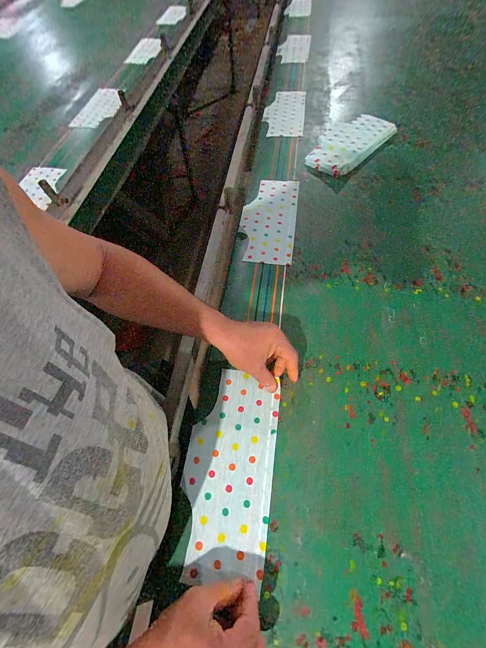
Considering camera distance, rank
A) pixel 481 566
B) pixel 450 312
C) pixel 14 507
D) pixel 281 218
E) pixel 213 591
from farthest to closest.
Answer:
pixel 281 218, pixel 450 312, pixel 481 566, pixel 213 591, pixel 14 507

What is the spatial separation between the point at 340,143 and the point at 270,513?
0.919 meters

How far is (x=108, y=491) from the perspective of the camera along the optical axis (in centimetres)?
23.3

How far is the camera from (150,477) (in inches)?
11.18

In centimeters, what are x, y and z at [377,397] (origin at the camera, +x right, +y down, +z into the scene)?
(22.4, 12.0, 42.6)

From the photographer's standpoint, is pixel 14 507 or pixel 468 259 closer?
pixel 14 507

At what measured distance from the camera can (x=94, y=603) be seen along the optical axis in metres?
0.222

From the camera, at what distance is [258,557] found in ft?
1.103

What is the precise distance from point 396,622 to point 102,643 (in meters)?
0.326

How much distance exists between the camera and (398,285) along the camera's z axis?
0.527 m

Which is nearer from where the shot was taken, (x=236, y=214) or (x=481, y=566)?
(x=481, y=566)

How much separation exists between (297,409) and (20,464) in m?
0.351

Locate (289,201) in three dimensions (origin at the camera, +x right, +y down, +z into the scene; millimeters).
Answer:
(118, -314, 660)

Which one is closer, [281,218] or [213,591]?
[213,591]

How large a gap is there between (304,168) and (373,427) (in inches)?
27.78

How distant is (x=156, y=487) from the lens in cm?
29.2

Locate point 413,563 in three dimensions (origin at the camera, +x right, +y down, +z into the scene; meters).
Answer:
(0.219, 0.307, 0.328)

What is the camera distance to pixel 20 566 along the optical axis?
17.7cm

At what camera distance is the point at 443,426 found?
401 mm

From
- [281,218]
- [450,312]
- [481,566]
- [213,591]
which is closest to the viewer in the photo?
[213,591]

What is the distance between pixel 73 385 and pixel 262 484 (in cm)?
29.5

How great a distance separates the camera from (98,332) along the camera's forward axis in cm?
28.4

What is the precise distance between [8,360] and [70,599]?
0.198m
